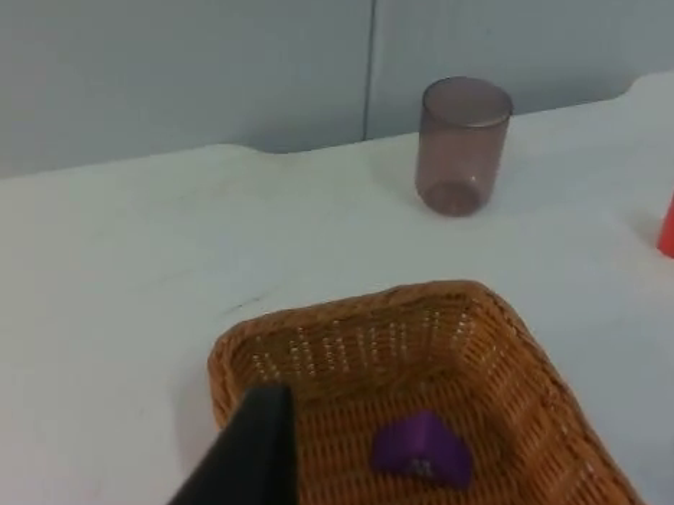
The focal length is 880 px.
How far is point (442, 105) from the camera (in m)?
0.72
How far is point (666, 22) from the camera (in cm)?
88.5
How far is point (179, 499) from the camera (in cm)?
11.6
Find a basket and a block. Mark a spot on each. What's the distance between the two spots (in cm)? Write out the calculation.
Basket: at (347, 327), depth ≈ 57.1 cm
Block: at (422, 451), depth ≈ 52.2 cm
Gap in the image plane ≈ 7.8 cm
Depth gap = 57.1 - 52.2 = 4.9 cm
Total distance = sqrt(gap in the image plane^2 + depth gap^2) = sqrt(7.8^2 + 4.9^2) = 9.2 cm
